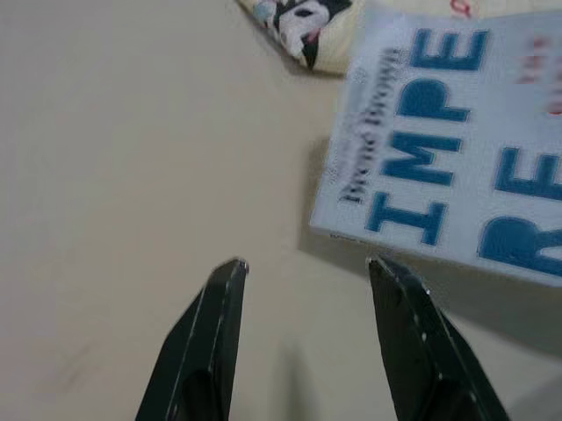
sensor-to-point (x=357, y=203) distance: 19.3 cm
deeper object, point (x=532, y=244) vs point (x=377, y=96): point (x=377, y=96)
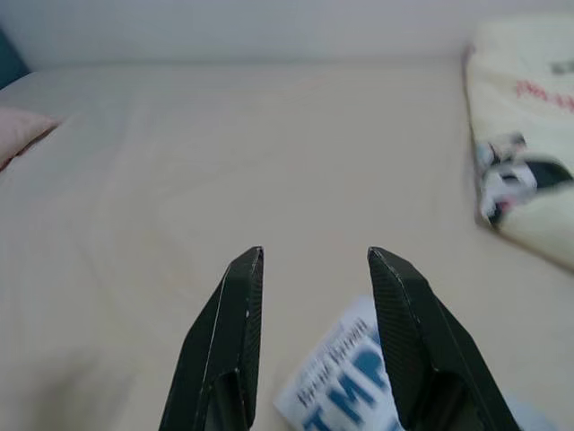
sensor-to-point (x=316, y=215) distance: 52.1 cm
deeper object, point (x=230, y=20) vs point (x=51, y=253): point (x=230, y=20)
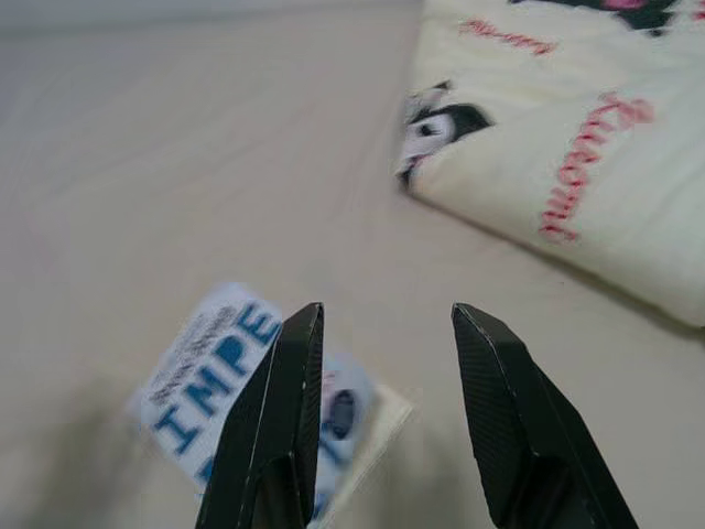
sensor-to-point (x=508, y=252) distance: 42.5 cm
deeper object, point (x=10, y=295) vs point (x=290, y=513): point (x=10, y=295)
